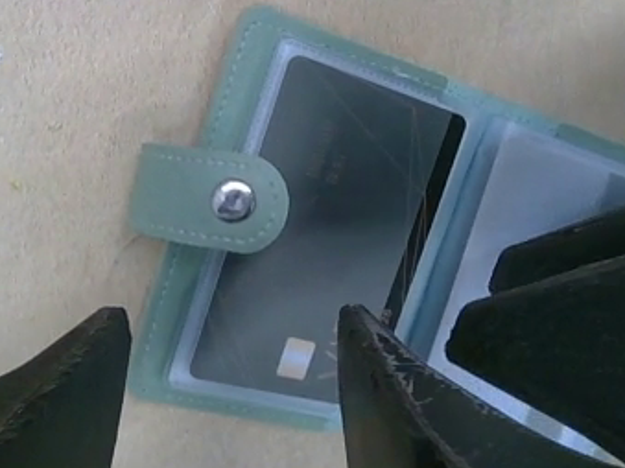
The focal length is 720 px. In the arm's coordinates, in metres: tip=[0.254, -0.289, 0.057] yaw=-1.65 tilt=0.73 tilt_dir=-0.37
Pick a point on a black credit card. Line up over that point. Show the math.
Black credit card: at (362, 152)
Where the gripper would land: (202, 281)
Error right in the image ≈ 0.042 m
Error up in the image ≈ 0.032 m
Image right, in the arm's axes = (cos(yaw), sin(yaw)) = (cos(-1.65), sin(-1.65)) = (-0.079, -0.997)
Image up, in the arm's axes = (-sin(yaw), cos(yaw)) = (0.997, -0.079)
Move = error right * image right + error up * image up = 0.042 * (-0.079, -0.997) + 0.032 * (0.997, -0.079) = (0.029, -0.044) m
New position = tip + move = (0.254, -0.289) + (0.029, -0.044) = (0.283, -0.333) m
Distance to move = sqrt(0.029^2 + (-0.044)^2) = 0.053 m
Lined up already (within 0.02 m)? 0.053 >= 0.02, so no
